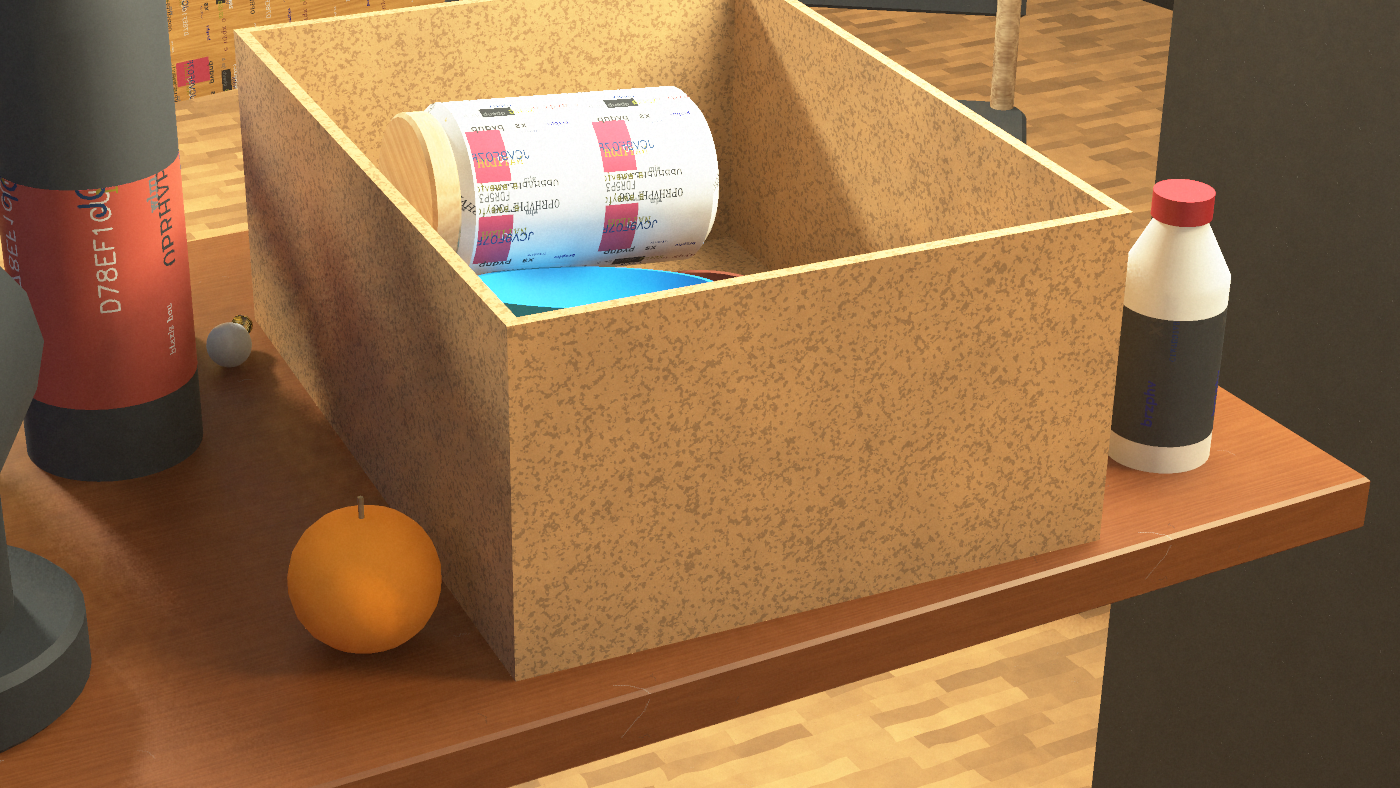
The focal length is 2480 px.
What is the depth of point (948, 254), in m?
1.077
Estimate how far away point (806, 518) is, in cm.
110.5
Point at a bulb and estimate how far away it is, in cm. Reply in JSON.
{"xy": [230, 342], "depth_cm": 132.6}
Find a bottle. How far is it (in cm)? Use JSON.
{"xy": [1171, 335], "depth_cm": 121.4}
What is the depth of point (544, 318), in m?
1.004
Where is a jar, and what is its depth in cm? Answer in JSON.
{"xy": [559, 177], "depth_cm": 120.5}
